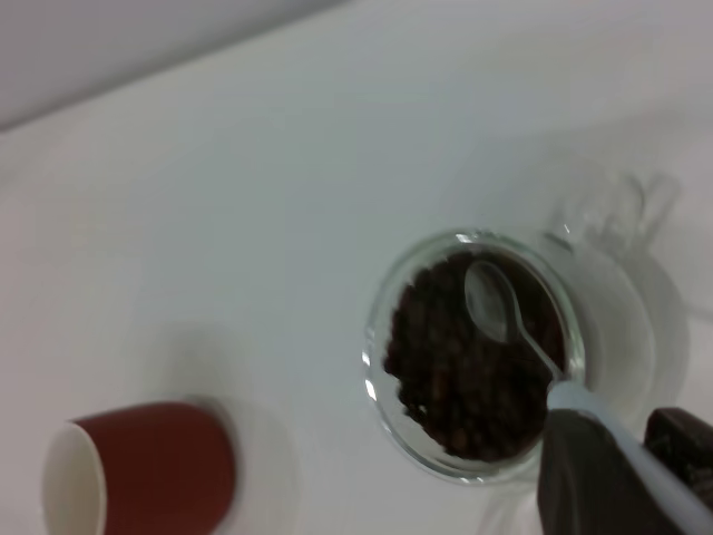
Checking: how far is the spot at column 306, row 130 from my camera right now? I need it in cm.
40.5 centimetres
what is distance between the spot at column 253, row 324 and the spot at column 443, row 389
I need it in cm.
20.3 centimetres
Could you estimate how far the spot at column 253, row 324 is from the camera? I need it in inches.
16.6 inches
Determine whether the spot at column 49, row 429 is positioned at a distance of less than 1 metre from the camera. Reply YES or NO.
YES
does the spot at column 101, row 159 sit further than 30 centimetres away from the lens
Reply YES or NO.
YES
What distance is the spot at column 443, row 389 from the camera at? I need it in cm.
24.3 centimetres
